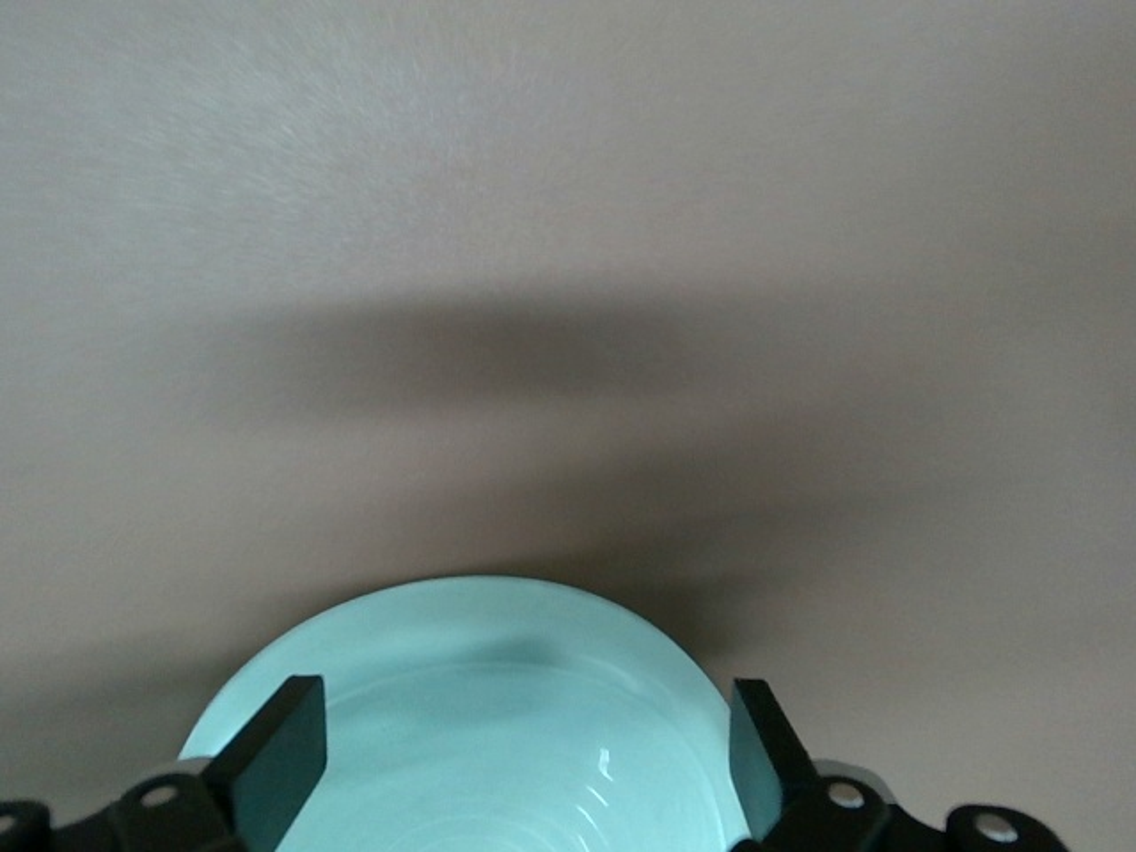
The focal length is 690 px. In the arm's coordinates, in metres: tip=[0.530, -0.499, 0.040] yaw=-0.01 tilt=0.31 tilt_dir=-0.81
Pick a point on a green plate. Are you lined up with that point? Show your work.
Green plate: pixel (513, 710)
Going straight down, the gripper lands at: (514, 633)
Error right in the image ≈ -0.002 m
Error up in the image ≈ -0.023 m
Image right, in the arm's axes = (cos(yaw), sin(yaw)) = (cos(-0.01), sin(-0.01)) = (1.000, -0.010)
Image up, in the arm's axes = (-sin(yaw), cos(yaw)) = (0.010, 1.000)
Move = error right × image right + error up × image up = -0.002 × (1.000, -0.010) + (-0.023) × (0.010, 1.000) = (-0.002, -0.023) m
New position = tip + move = (0.530, -0.499) + (-0.002, -0.023) = (0.528, -0.522) m
Distance to move = √((-0.002)² + (-0.023)²) = 0.023 m
Lined up (within 0.02 m)? 0.023 ≥ 0.02, so no
